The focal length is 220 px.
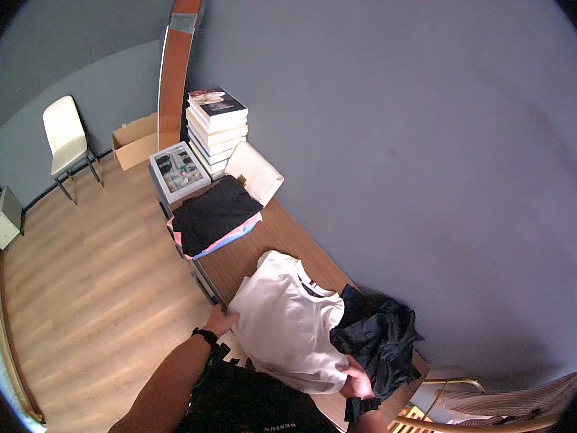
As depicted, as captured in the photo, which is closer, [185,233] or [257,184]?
[185,233]

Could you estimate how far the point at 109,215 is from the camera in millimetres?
1404

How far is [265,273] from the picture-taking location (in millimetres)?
692

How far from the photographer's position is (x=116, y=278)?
110.7 cm

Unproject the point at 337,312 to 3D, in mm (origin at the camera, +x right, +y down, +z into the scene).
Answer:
(156, 308, 650)

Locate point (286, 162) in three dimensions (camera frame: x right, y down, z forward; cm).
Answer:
(-0.7, -19.8, 79.1)

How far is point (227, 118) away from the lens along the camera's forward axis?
2.381 ft

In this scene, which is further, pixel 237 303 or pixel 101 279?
pixel 101 279

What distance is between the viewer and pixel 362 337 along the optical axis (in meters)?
0.57

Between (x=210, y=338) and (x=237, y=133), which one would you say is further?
(x=237, y=133)

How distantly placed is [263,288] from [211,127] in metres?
0.57

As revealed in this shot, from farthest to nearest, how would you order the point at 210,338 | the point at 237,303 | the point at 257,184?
the point at 257,184 > the point at 237,303 > the point at 210,338

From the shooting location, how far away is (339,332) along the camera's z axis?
1.993ft

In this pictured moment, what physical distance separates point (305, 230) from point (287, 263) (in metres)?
0.15

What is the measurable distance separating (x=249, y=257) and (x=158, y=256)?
1.00m

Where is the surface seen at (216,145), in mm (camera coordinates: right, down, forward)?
(-274, -269, 784)

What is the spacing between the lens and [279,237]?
808mm

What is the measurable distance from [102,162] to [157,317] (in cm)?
151.2

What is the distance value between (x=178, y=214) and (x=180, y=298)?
0.79m

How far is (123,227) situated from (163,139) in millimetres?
756

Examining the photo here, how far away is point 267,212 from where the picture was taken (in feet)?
2.76

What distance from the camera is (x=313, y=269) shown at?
0.76 m

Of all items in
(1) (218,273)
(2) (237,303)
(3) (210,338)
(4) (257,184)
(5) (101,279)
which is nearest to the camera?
(3) (210,338)
